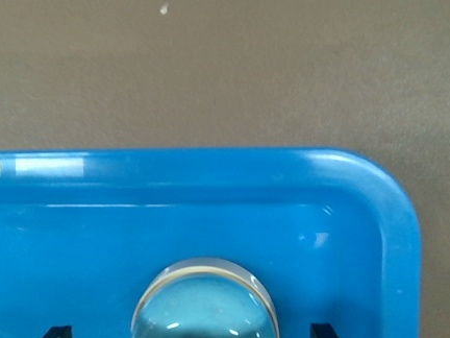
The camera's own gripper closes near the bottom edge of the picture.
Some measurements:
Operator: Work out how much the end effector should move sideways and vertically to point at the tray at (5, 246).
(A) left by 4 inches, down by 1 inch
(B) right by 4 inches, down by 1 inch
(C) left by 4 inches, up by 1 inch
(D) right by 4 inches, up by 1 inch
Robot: (C) left by 4 inches, up by 1 inch
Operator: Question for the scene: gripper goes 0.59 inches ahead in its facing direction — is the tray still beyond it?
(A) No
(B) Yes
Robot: (B) Yes
